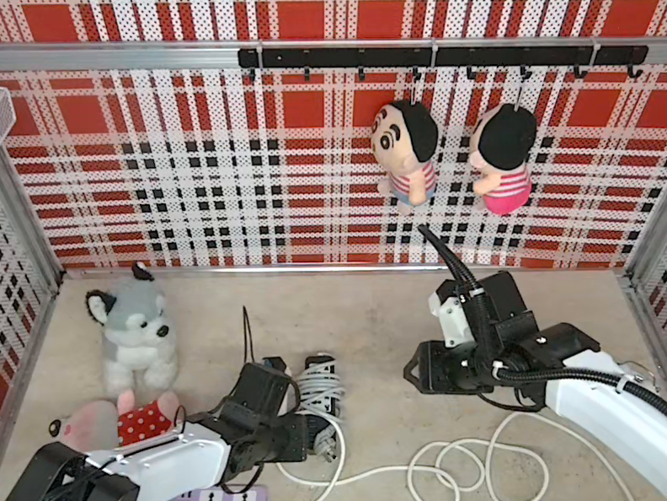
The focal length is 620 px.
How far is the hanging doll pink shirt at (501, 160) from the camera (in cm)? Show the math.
Endpoints: (497, 216), (505, 103)
Actual size: about 17.6 cm
Size in the image = sqrt((505 - 497)^2 + (216 - 103)^2) = 113 px
Depth = focal length * actual size / size in the image = 620 * 17.6 / 113 = 96.6 cm
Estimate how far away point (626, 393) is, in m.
0.55
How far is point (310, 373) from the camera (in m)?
1.00
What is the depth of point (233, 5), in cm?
88.0
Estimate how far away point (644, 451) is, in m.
0.52
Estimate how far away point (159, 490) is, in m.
0.57
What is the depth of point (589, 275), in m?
1.25
